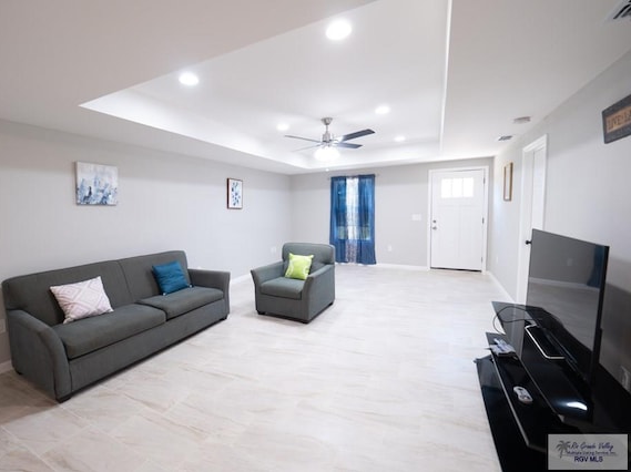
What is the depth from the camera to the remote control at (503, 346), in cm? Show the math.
Edges: (490, 344), (514, 355)
True size parallel to the image plane ≈ 18.8 cm
Apparent size = sqrt((514 - 490)^2 + (355 - 344)^2) = 26 px
Focal length ≈ 300 px
Distance from the camera = focal length * true size / apparent size = 300 * 18.8 / 26 = 216.9 cm
